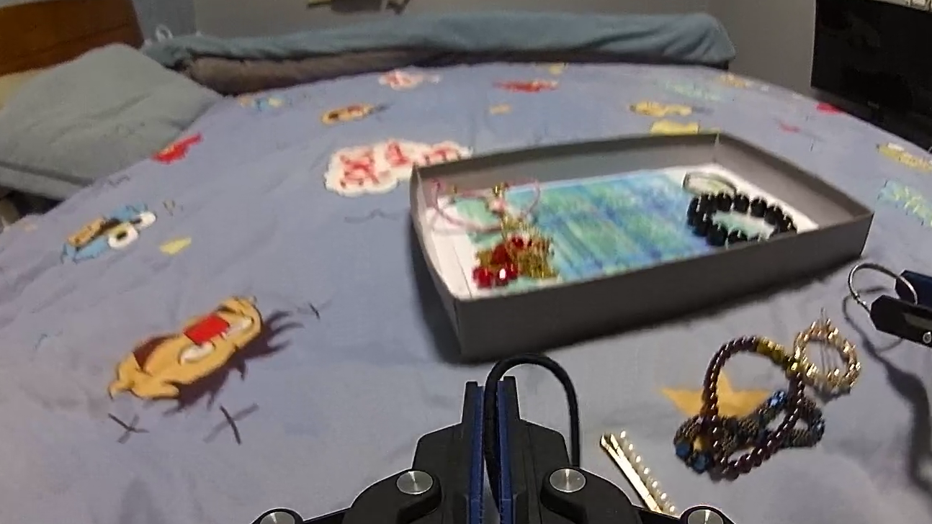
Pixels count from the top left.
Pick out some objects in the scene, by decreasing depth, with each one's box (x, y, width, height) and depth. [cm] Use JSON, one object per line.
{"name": "black bead bracelet", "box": [687, 191, 110, 56], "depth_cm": 29.0}
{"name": "red gold jewelry", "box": [433, 183, 124, 106], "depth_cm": 25.8}
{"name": "gray box", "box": [411, 132, 462, 229], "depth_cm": 18.1}

